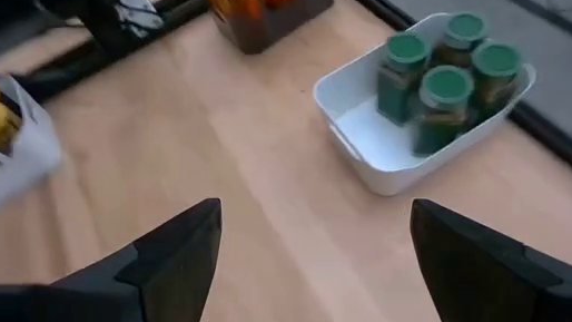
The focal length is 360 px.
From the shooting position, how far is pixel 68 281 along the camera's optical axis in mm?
60

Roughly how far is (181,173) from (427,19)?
1.168 ft

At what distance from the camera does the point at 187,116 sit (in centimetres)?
51.9

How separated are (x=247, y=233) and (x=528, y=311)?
0.37 metres

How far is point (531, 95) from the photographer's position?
4.474ft

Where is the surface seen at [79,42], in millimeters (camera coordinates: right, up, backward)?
(-367, 210, -626)

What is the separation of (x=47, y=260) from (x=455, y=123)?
0.50 m

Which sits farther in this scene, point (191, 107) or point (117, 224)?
point (191, 107)

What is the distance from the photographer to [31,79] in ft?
1.83

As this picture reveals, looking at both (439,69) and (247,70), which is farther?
(247,70)

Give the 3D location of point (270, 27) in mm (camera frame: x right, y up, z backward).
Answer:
(-22, 197, -525)

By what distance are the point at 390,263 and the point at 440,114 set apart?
6.24 inches

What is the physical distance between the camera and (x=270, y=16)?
50.9 cm

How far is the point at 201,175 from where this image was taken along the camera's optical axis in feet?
1.53

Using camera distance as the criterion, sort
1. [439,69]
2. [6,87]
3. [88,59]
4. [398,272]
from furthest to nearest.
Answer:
1. [88,59]
2. [6,87]
3. [398,272]
4. [439,69]

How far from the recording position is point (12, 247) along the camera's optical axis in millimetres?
467

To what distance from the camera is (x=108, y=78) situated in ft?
1.94

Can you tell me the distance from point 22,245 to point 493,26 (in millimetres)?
1798

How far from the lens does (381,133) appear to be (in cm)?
44.5

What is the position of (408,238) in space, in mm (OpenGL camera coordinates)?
(130, -82, -384)

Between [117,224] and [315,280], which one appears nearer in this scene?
[315,280]

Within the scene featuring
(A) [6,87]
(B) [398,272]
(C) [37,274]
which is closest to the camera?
(B) [398,272]

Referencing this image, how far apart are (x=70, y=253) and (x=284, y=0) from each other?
460mm
